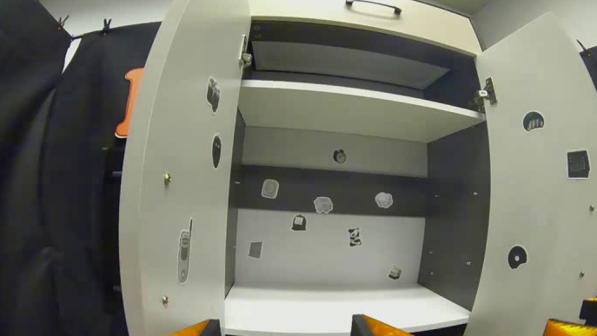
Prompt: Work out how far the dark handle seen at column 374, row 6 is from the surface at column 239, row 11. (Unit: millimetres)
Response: Around 324mm.

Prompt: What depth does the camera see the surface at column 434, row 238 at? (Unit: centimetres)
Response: Somewhere near 62.5cm.

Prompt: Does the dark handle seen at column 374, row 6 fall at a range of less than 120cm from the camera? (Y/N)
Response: Y.

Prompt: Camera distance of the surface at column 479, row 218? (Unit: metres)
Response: Close to 0.461m.

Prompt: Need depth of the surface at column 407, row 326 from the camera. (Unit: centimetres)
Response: The camera is 37.7cm from the surface at column 407, row 326.

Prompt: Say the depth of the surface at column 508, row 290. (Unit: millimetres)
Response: Roughly 316mm from the viewpoint.

